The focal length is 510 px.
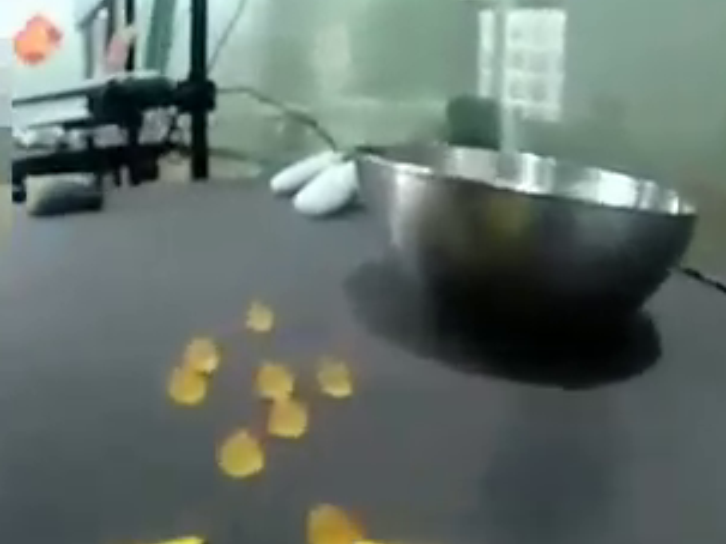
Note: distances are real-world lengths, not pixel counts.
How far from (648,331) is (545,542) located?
0.217 m

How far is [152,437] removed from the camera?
0.167 metres

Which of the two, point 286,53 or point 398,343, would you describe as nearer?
point 398,343

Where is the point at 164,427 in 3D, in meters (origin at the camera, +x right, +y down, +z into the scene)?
(-0.074, 0.059, 0.173)

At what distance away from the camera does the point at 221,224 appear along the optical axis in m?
0.484

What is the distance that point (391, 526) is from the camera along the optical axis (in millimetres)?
140

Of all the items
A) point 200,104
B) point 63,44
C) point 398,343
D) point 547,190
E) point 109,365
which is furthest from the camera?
point 63,44

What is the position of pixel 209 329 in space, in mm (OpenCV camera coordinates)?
(-81, 30, 258)

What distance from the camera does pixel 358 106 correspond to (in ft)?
3.167

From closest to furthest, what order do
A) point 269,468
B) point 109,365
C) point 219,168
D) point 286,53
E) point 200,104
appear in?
point 269,468
point 109,365
point 200,104
point 286,53
point 219,168

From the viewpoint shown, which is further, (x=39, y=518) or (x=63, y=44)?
(x=63, y=44)

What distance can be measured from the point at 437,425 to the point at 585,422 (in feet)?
0.226

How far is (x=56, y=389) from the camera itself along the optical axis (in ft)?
0.612

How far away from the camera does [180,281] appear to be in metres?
0.321

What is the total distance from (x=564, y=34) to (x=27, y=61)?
2.912 metres

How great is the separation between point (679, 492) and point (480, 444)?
0.086 metres

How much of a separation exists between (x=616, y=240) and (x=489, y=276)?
0.193 feet

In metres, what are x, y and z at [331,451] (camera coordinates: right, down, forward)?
(-0.010, 0.064, 0.172)

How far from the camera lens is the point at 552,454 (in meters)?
0.177

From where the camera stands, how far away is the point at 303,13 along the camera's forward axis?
101.9 cm

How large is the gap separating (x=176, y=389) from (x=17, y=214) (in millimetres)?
495

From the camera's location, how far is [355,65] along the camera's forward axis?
94.0cm

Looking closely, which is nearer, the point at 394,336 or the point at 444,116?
the point at 394,336
